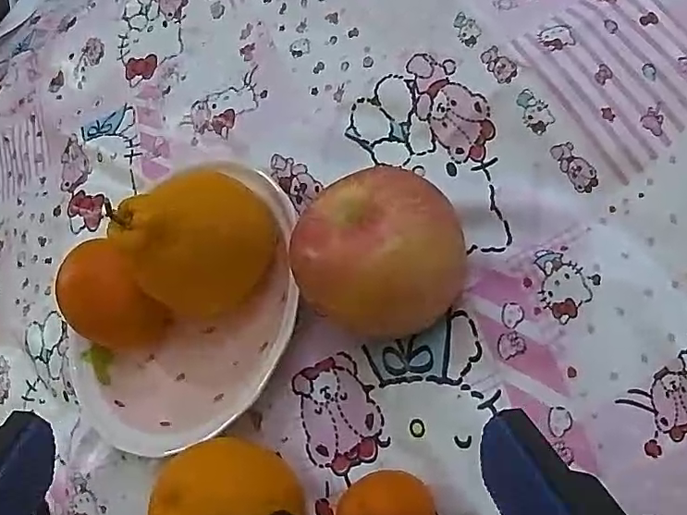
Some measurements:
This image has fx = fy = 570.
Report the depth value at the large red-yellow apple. around 240 mm
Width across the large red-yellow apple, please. around 81 mm
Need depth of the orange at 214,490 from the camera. around 252 mm
